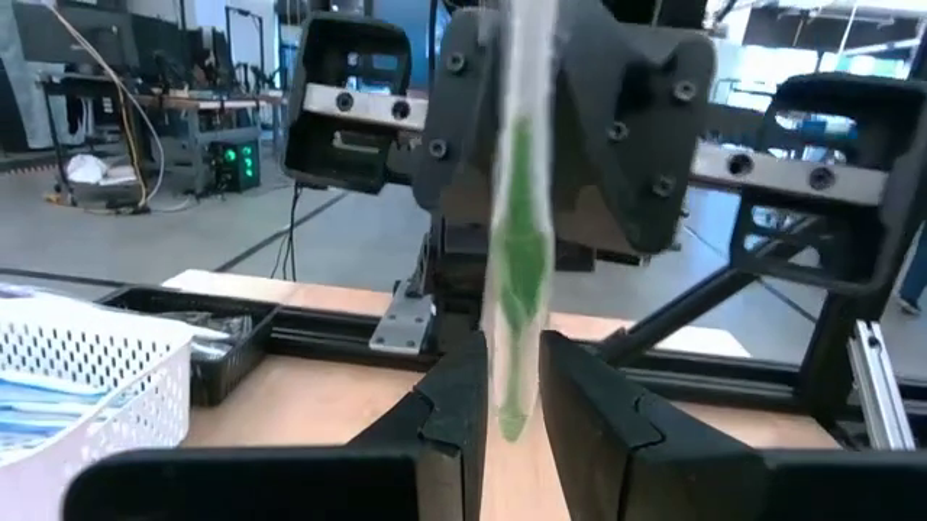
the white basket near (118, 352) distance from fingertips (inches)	14
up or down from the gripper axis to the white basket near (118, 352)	down
